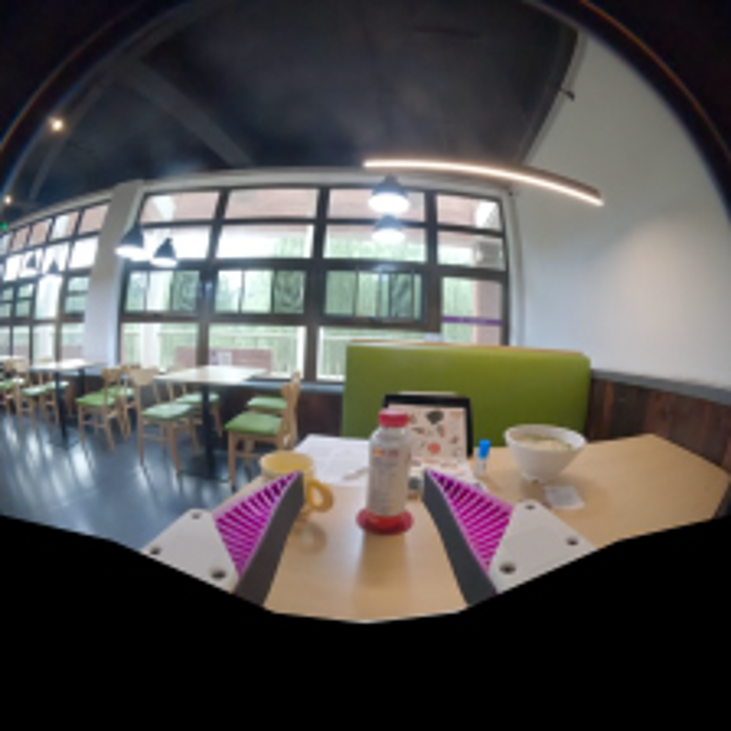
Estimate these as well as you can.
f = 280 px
**If I drew a straight line from the point at (x=252, y=151) to the point at (x=406, y=301), how long would it be?
[A] 9 feet
[B] 6 feet**
[A]

**Estimate the distance that separates the point at (x=318, y=177) and the point at (x=194, y=252).
[A] 6 feet
[B] 4 feet**
[A]

**Any idea how far the point at (x=465, y=327) is from the point at (x=288, y=262)?
[A] 10 feet
[B] 15 feet
[C] 7 feet**
[C]

**Depth to the point at (x=252, y=151), please.
[A] 12 feet
[B] 8 feet**
[B]

**Looking at this photo, what's the depth of the point at (x=288, y=262)?
[A] 10 feet
[B] 5 feet
[C] 19 feet**
[A]

**How far away from the viewer does the point at (x=465, y=327) sit?
[A] 15 feet
[B] 10 feet
[C] 21 feet**
[B]

